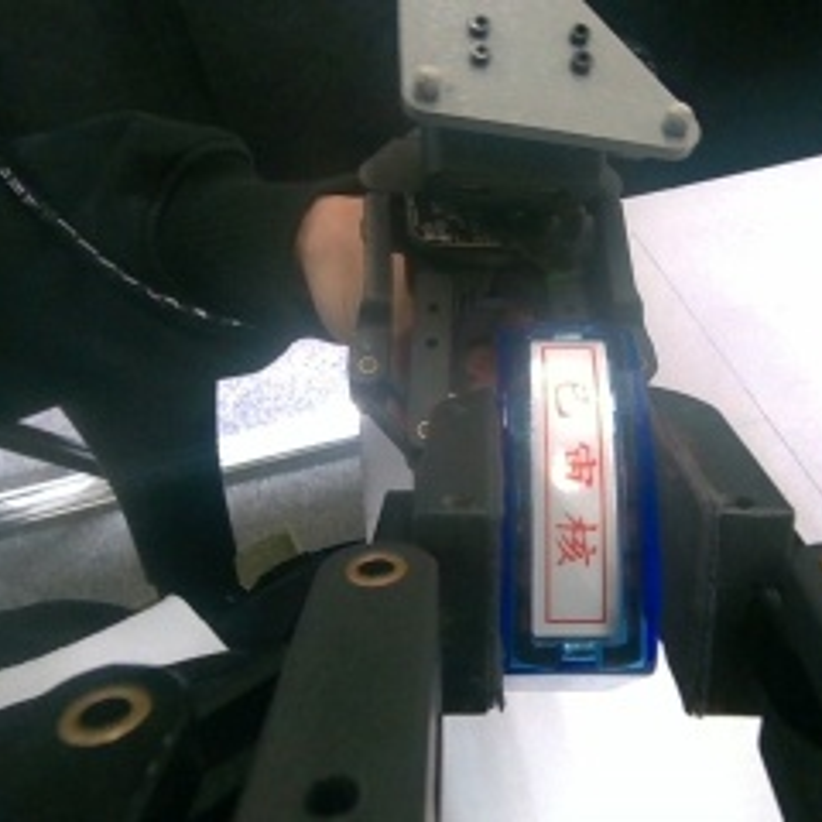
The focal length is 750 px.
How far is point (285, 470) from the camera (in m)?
1.400
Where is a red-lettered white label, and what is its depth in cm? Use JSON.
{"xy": [570, 399], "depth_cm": 8.8}
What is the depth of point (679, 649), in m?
0.081
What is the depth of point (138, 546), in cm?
50.6
